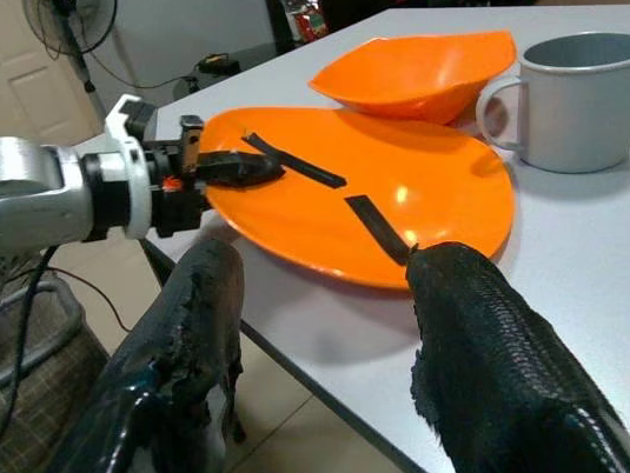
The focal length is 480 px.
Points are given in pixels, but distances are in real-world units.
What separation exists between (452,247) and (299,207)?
0.838 ft

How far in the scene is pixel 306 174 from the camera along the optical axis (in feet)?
1.220

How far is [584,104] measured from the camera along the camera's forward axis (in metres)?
0.326

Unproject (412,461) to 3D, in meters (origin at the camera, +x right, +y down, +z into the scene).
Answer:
(0.040, 0.093, 0.202)

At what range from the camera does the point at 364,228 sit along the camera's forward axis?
330mm

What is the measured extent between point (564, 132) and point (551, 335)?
32.3 centimetres

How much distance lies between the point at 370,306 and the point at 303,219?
0.265ft

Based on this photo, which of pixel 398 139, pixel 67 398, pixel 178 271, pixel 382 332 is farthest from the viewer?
pixel 67 398

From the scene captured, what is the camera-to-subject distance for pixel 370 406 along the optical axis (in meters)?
0.228

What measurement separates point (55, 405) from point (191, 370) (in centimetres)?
75.3

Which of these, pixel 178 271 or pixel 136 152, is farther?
pixel 136 152

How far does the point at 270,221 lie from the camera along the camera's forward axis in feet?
1.036

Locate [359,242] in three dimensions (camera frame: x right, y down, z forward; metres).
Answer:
(0.029, 0.004, 0.316)

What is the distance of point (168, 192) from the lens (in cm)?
30.4

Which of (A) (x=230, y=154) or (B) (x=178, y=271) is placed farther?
(A) (x=230, y=154)

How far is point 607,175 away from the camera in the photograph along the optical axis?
1.142ft

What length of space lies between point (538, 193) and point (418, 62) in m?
0.235

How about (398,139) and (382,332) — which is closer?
(382,332)

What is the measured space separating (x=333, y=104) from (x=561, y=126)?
268 millimetres

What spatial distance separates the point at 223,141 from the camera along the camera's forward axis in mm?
375

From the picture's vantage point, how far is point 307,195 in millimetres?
354

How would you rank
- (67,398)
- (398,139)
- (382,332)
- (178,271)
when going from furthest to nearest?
(67,398)
(398,139)
(382,332)
(178,271)

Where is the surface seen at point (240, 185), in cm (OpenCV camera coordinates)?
(-5.3, -3.6, 33.7)
